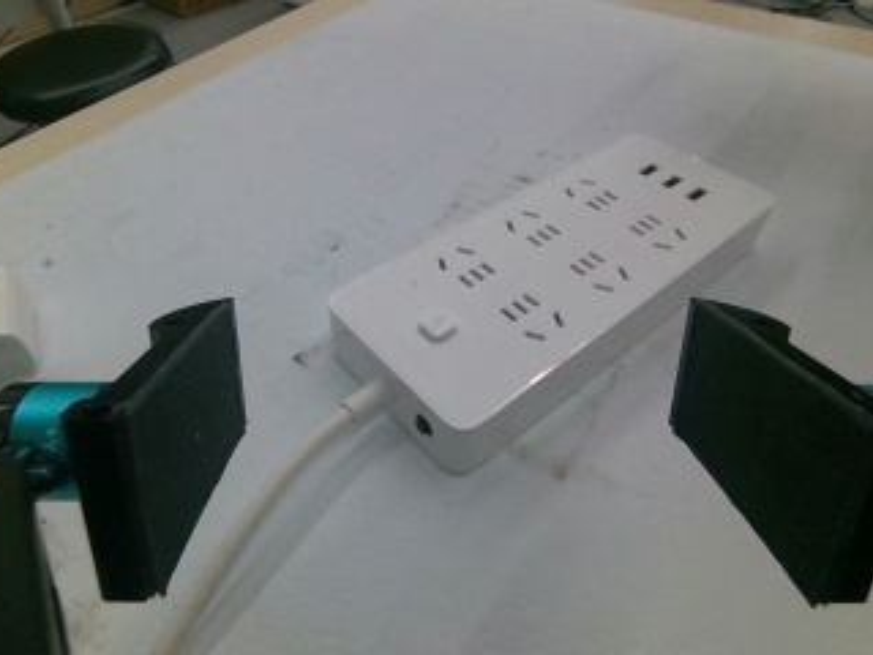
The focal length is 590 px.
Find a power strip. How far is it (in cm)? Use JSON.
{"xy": [492, 320], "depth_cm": 23.4}
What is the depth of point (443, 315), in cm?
23.4
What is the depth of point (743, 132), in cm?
39.2
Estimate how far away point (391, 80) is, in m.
0.45
